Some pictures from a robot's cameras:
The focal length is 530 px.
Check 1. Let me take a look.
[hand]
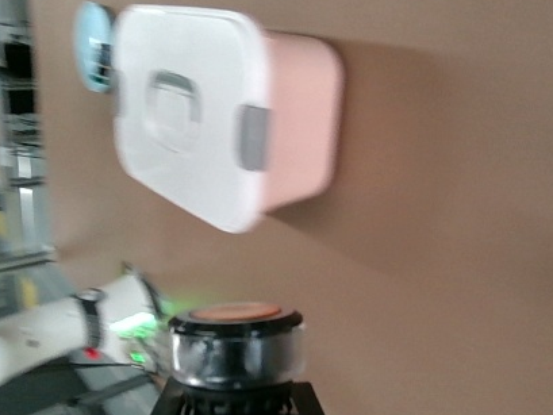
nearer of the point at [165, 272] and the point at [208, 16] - The point at [208, 16].
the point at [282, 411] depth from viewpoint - 13.2 cm.
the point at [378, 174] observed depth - 59.5 cm.
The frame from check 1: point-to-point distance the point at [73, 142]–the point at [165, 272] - 51.3 cm.
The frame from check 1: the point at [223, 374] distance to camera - 12.5 cm.
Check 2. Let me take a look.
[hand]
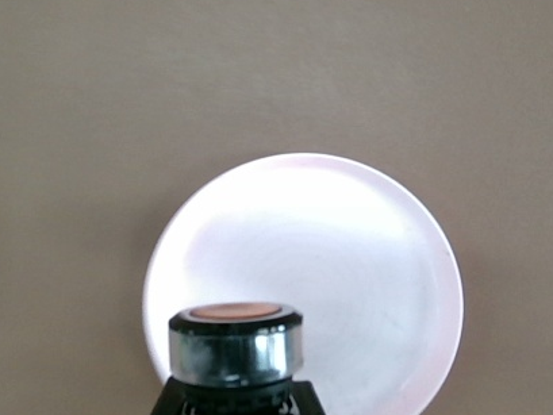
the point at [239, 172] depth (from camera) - 29.7 cm.
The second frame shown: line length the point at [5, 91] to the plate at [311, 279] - 21.6 cm.
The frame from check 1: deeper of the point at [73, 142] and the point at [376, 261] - The point at [73, 142].
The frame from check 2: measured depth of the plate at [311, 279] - 31.6 cm.
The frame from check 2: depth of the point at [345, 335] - 31.9 cm.
